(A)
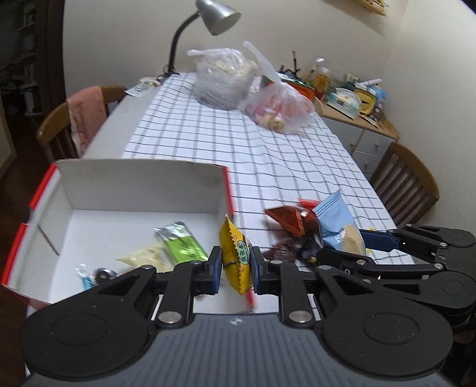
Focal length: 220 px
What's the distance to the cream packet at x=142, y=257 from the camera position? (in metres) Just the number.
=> 0.258
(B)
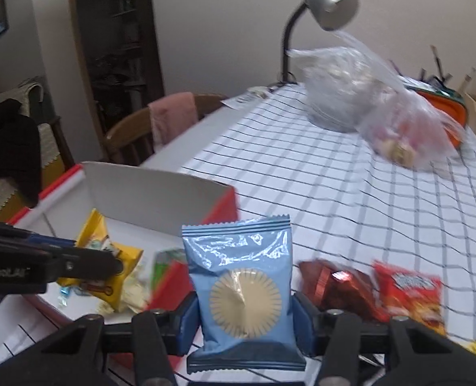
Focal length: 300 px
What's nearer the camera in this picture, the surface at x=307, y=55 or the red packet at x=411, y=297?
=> red packet at x=411, y=297
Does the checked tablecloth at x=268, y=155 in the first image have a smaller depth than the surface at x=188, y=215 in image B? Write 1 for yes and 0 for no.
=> 0
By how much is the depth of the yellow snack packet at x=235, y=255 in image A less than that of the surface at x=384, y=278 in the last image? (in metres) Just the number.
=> 0.170
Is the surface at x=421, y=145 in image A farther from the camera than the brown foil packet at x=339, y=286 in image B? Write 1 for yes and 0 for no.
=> 1
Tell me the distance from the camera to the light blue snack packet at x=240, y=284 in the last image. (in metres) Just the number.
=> 0.131
